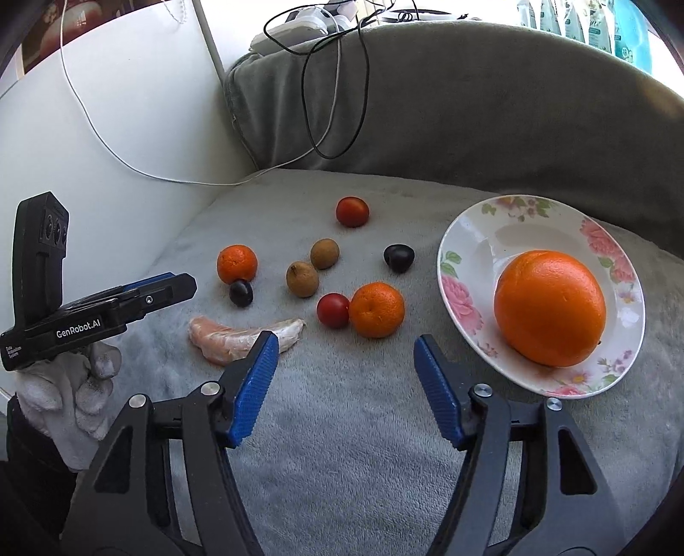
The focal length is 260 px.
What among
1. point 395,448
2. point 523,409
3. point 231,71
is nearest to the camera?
point 523,409

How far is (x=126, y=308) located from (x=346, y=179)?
0.288 meters

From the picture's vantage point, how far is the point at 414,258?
21.7 cm

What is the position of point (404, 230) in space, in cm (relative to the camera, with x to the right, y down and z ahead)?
(5.7, -3.7, 24.3)

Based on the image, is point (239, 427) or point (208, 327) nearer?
point (239, 427)

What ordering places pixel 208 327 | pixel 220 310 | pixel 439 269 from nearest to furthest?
pixel 439 269 < pixel 208 327 < pixel 220 310

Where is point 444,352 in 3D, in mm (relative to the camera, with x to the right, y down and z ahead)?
(66, 54, 157)

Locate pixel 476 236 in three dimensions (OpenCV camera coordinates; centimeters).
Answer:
(10.5, -2.7, 19.0)

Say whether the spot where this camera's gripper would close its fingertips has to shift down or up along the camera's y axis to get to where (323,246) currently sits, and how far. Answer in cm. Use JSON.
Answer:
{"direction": "up", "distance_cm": 5.7}

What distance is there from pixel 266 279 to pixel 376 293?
0.122 meters

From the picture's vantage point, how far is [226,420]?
0.198 ft

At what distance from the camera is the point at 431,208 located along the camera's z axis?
256mm

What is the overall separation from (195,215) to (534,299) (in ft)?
1.465

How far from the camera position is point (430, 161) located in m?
0.296

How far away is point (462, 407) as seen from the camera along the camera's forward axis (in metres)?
0.064

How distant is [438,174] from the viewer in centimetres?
30.3

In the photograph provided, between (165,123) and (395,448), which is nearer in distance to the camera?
(395,448)

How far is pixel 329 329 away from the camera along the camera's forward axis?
19.0cm

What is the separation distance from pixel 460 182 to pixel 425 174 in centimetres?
4.7

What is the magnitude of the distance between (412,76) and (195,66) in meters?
0.341

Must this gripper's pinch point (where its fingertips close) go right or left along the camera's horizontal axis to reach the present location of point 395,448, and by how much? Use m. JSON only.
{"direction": "right", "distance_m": 0.028}

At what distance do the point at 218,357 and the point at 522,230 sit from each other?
27.0 centimetres

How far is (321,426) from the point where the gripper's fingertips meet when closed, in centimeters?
6.1

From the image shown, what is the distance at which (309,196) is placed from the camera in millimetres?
323

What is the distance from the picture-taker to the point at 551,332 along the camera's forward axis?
3.85 inches

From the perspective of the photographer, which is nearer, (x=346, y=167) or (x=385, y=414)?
(x=385, y=414)

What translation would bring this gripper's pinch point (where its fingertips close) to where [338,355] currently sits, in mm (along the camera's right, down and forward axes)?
(-5, 22, 45)
